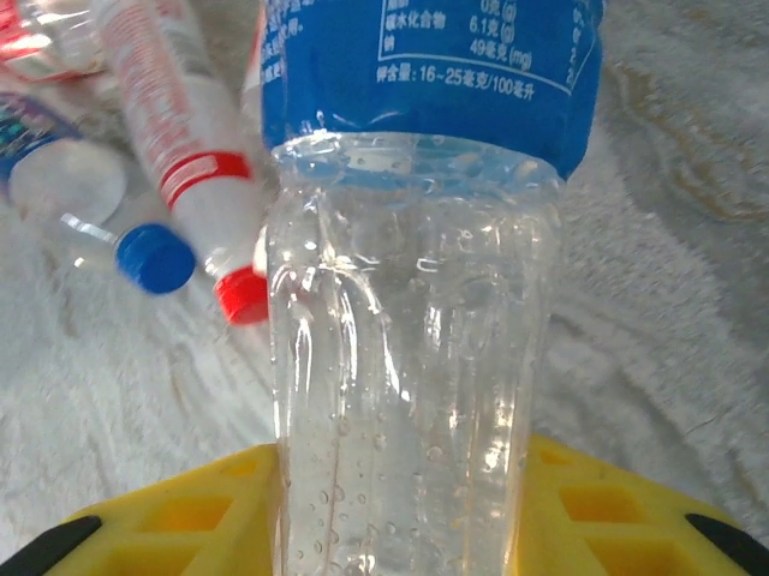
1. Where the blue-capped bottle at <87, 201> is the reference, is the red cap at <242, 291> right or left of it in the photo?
Right.
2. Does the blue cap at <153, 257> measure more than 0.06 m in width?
No.
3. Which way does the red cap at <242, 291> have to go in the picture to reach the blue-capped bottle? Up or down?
Up.
